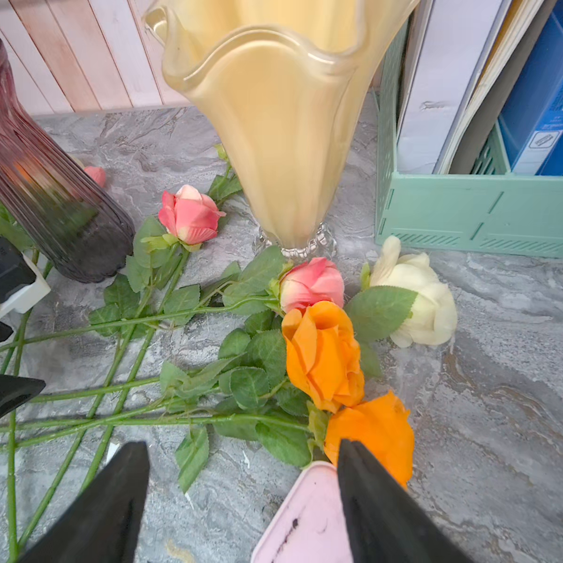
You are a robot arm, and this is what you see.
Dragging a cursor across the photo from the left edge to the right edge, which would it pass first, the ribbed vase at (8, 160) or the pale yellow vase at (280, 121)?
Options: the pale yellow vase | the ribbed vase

the ribbed vase

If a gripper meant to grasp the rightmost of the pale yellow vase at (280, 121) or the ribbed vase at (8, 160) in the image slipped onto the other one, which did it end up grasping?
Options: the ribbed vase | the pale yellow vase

the ribbed vase

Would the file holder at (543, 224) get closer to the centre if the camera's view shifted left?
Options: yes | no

no

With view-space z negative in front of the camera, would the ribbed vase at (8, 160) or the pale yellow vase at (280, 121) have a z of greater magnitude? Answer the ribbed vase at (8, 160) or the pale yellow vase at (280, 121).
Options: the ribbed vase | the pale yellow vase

the ribbed vase

